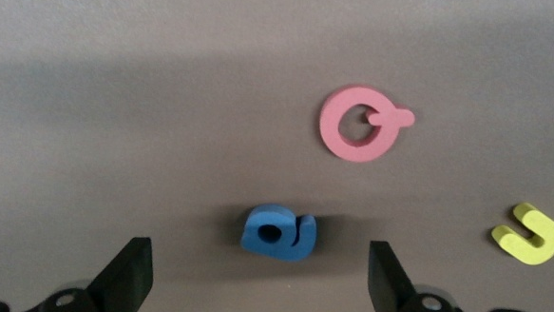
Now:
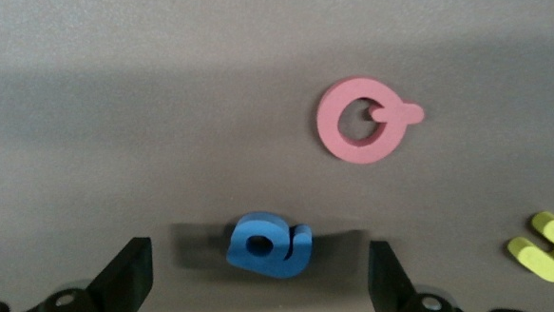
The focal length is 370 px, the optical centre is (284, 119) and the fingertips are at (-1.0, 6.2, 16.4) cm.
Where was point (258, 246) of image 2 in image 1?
[268, 233]
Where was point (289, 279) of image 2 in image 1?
[296, 261]
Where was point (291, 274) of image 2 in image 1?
[298, 258]
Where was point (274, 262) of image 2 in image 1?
[283, 247]
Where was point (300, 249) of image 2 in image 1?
[306, 236]
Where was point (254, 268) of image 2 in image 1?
[265, 253]
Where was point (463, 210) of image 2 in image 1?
[451, 202]
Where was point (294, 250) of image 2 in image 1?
[300, 237]
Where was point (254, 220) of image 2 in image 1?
[264, 211]
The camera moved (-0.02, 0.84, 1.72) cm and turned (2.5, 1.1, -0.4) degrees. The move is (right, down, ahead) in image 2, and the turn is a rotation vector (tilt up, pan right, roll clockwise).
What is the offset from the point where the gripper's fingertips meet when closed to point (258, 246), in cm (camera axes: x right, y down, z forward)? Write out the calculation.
Match in image 1: (268, 233)
Lens distortion: small
Without the rotation = (268, 233) rotated by (-2.5, -1.1, 0.4) degrees = (260, 251)
Disparity in y = 251 − 246 = 5 px, too small to triangulate
Depth ≈ 15.2 cm
Right of the camera = (x − centre x) × depth / focal length = (258 − 284) × 15.2 / 370 = -1.1 cm
Down from the camera = (y − centre y) × depth / focal length = (246 − 119) × 15.2 / 370 = 5.2 cm
From the fingertips = (right, down, depth) − fingertips = (-1.1, 5.2, 15.2) − (-1.0, 6.2, 16.4) = (-0.1, -1.0, -1.2) cm
Between the fingers? maybe
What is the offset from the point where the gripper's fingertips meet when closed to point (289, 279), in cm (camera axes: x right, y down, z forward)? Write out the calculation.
Match in image 1: (296, 261)
Lens distortion: small
Without the rotation = (296, 261) rotated by (-2.5, -1.1, 0.4) degrees = (288, 280)
Disparity in x = 288 − 289 = -1 px, too small to triangulate
Depth ≈ 16.0 cm
Right of the camera = (x − centre x) × depth / focal length = (289 − 284) × 16.0 / 370 = 0.2 cm
Down from the camera = (y − centre y) × depth / focal length = (279 − 119) × 16.0 / 370 = 6.9 cm
From the fingertips = (right, down, depth) − fingertips = (0.2, 6.9, 16.0) − (-1.0, 6.2, 16.4) = (1.2, 0.7, -0.4) cm
Between the fingers? yes
